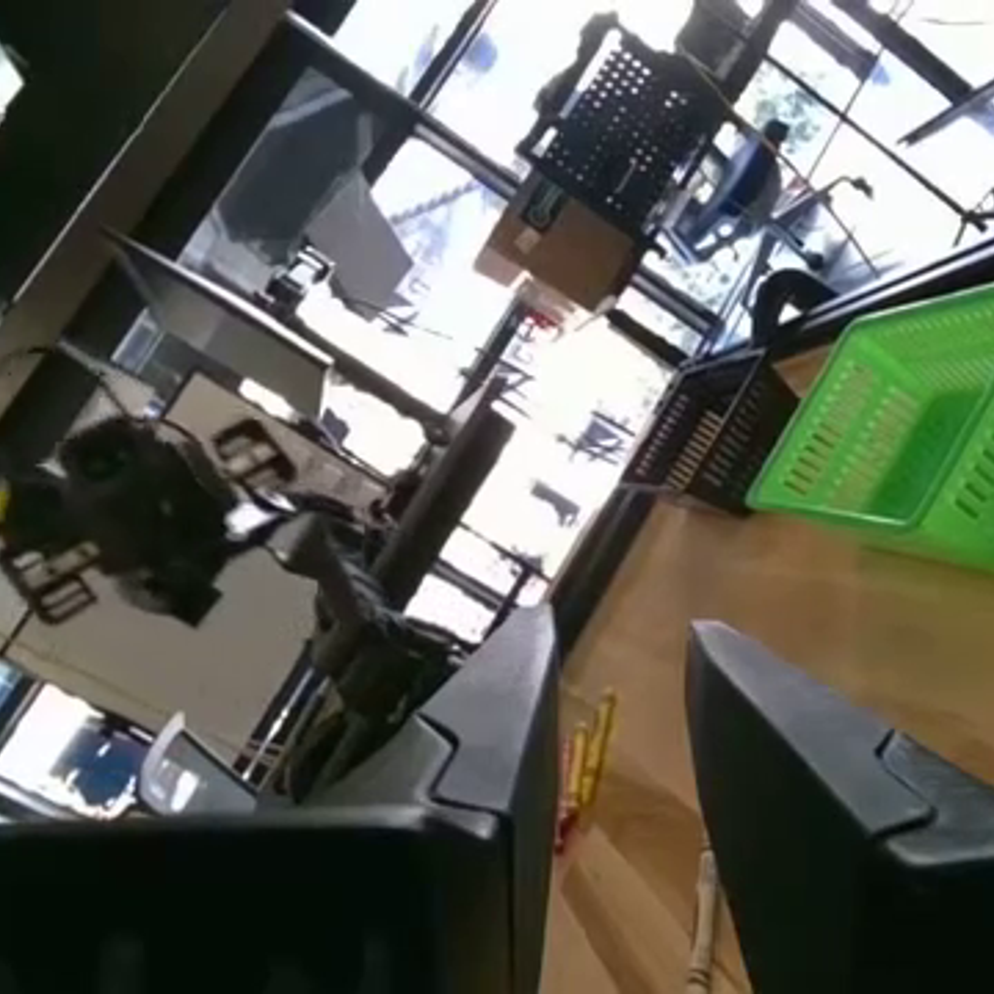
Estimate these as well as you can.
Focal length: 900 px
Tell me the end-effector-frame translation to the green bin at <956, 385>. Right: 18.1 cm; down: 4.5 cm; forward: 32.9 cm
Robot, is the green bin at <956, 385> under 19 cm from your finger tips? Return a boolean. False
